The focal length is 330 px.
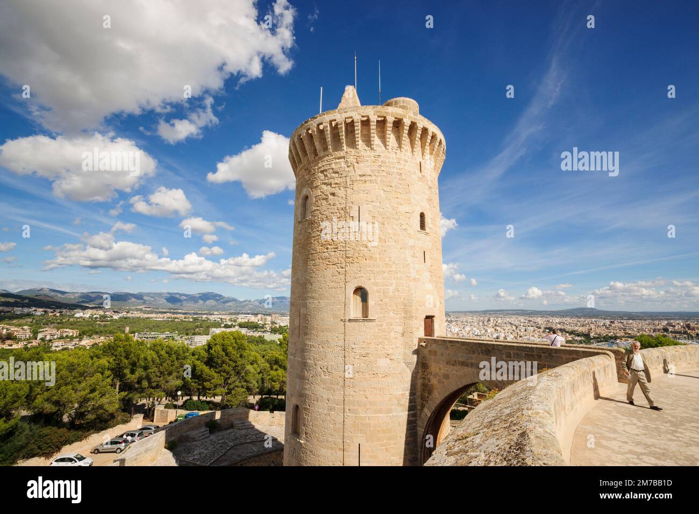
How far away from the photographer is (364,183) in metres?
11.9

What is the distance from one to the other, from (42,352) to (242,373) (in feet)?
61.2

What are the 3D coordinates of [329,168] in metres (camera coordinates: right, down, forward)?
(-0.77, -3.39, 12.48)

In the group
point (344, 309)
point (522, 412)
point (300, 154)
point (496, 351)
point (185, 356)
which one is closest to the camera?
point (522, 412)

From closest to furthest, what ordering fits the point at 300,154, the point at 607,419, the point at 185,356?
the point at 607,419 → the point at 300,154 → the point at 185,356

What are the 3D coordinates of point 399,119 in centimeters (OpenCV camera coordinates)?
(187, -512, 1214)

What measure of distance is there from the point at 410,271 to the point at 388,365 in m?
3.38

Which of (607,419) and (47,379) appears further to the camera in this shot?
(47,379)

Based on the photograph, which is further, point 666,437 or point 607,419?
point 607,419

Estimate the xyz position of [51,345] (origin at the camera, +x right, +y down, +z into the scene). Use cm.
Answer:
(-5366, 1595, 5875)

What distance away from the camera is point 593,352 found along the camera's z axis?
27.9 ft

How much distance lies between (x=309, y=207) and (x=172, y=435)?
24.0m

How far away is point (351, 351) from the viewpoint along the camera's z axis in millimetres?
11023

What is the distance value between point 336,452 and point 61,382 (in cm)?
2907

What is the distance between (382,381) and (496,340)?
12.7 feet

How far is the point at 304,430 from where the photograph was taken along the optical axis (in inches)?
448

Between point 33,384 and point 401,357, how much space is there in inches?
1219

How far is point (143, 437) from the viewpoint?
29188mm

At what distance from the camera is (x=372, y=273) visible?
1143 centimetres

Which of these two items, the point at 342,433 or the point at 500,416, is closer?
the point at 500,416

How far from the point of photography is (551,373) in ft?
19.4

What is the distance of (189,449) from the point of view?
24922 mm

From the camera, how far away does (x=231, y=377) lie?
35.9 metres
